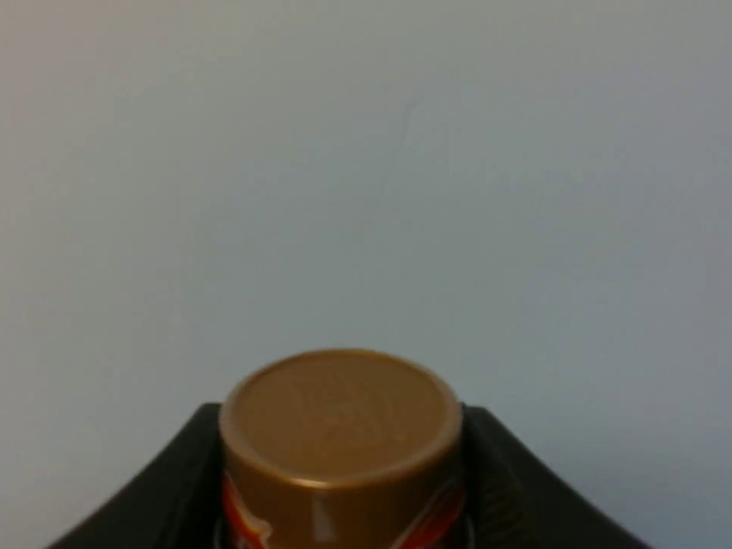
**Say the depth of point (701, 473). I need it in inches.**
10.2 in.

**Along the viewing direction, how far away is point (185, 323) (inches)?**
8.2 in.

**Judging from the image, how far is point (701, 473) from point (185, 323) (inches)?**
7.6 in.

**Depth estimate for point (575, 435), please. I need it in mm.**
243 mm.

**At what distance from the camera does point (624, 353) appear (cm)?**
23.8 cm.

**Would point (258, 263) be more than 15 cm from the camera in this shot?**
Yes.

